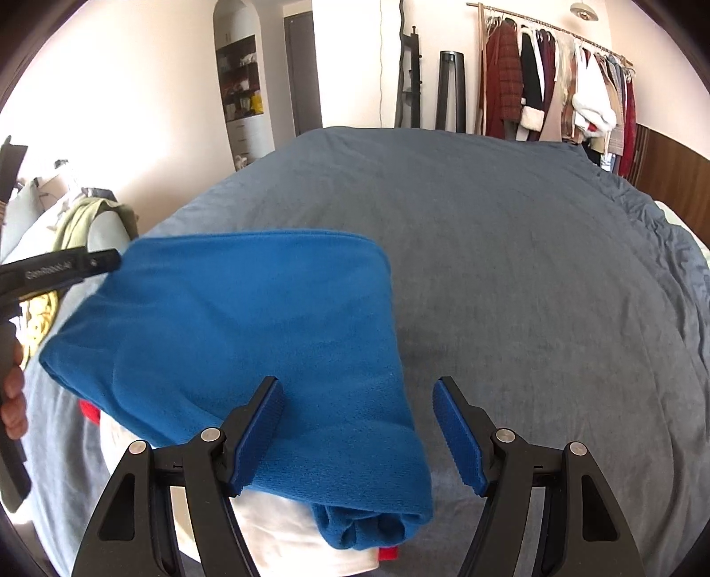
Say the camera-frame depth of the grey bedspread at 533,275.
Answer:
Approx. 325 millimetres.
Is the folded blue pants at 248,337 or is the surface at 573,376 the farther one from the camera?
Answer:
The surface at 573,376.
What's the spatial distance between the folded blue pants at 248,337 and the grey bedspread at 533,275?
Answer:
Approx. 361 millimetres.
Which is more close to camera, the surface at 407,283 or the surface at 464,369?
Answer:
The surface at 464,369.
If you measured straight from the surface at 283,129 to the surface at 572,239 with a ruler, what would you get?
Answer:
Approx. 3763 millimetres.
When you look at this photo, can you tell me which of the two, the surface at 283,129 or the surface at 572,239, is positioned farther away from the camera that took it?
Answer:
The surface at 283,129.
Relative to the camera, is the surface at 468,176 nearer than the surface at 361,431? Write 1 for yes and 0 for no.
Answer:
0
